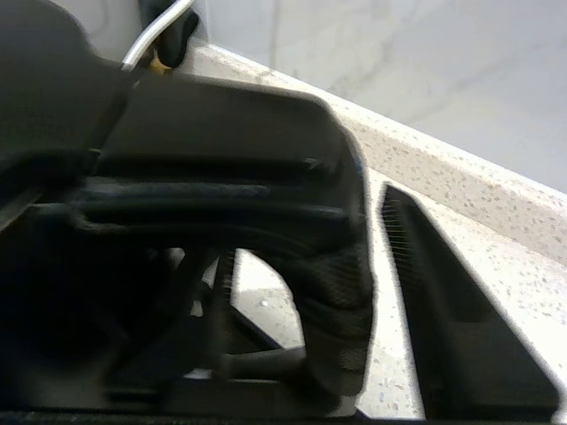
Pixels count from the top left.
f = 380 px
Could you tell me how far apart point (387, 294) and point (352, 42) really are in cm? 21.3 cm.
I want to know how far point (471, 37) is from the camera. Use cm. 26.2 cm.
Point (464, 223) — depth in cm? 31.0 cm.
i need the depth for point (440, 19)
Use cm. 26.8 cm.
